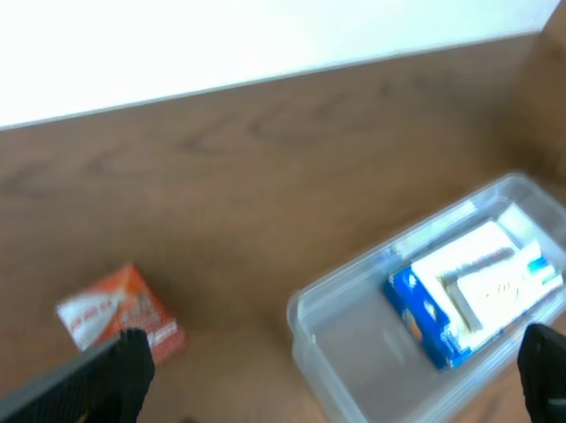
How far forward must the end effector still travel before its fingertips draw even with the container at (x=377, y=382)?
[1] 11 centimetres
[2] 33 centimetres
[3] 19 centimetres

3

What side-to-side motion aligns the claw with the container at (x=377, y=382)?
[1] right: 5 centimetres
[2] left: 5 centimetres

1

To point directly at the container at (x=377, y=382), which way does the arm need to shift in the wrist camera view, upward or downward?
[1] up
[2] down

2

